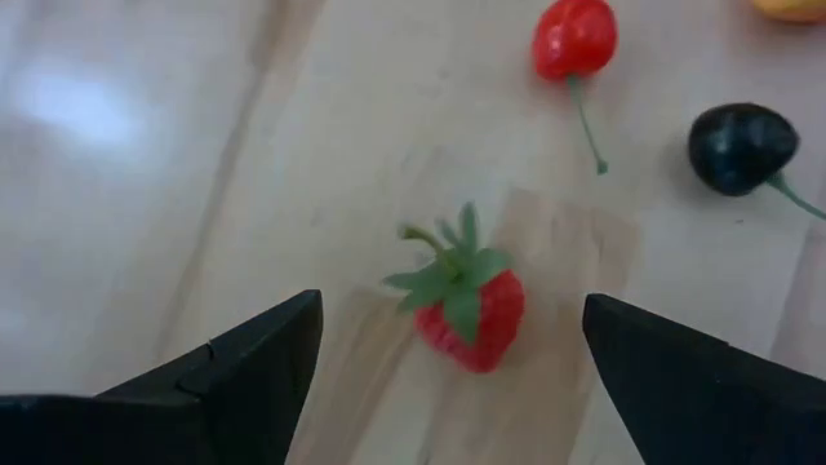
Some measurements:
(1) Which side of the red cherry at (574, 36) would you tap to send it away from the middle of the picture, left or right?
Solution: left
(2) In a NumPy image array indexed as img[row, col] with row 0 at the top, is the row index of the red cherry at (574, 36) smaller than that of the red berry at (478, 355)?
Solution: yes
(3) If this photo were flipped upside down, would the red cherry at (574, 36) appear above the strawberry at (466, 295)?
Solution: no
